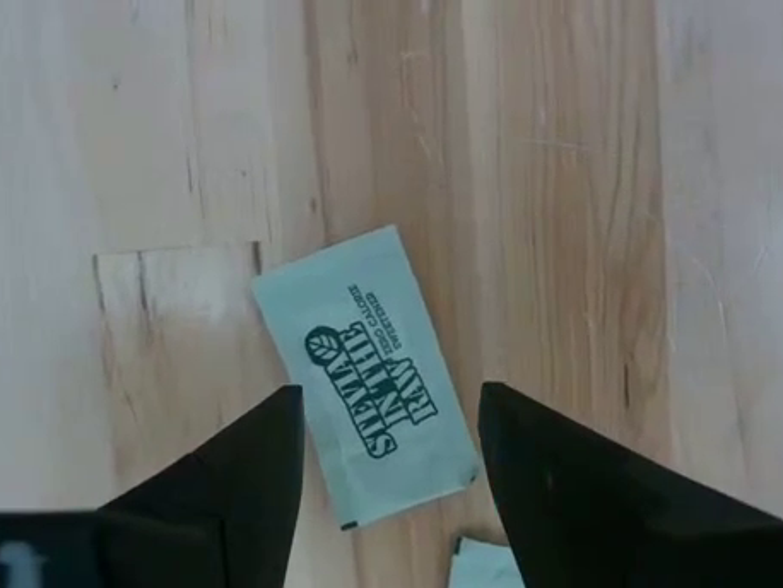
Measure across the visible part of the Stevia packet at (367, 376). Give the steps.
Physical span ~ 6.3 cm
Opposite edges: (320, 249), (415, 504)
Span in pixels = sqrt((415 - 320)**2 + (504 - 249)**2) = 272 px
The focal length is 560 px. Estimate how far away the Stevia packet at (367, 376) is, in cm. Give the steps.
Distance = focal length * physical span / span in pixels = 560 * 6.3 / 272 = 13.0 cm
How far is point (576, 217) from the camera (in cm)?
12.5
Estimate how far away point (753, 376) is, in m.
0.129
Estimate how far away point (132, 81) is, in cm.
12.2
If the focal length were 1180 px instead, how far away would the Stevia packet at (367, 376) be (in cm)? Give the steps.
Distance = focal length * physical span / span in pixels = 1180 * 6.3 / 272 = 27.3 cm
